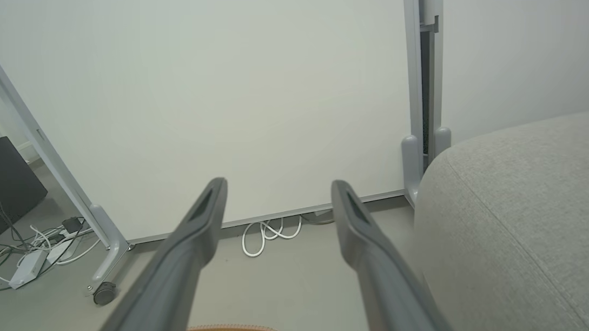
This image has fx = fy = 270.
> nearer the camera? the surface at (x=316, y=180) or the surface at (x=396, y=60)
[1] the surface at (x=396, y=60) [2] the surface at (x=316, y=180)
1
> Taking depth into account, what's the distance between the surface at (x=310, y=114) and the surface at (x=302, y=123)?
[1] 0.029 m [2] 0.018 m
1
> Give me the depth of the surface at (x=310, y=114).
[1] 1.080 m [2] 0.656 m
2
